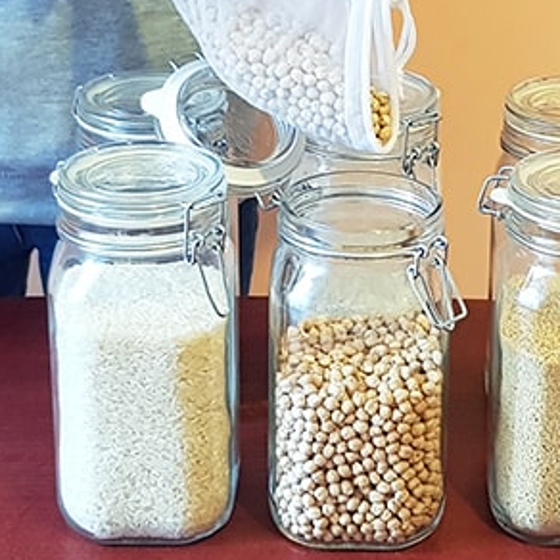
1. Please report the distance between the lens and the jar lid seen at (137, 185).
1.30 m
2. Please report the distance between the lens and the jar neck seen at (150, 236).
1.28 m
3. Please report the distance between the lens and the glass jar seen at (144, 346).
1.26 m
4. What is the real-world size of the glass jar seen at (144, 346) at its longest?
0.22 m
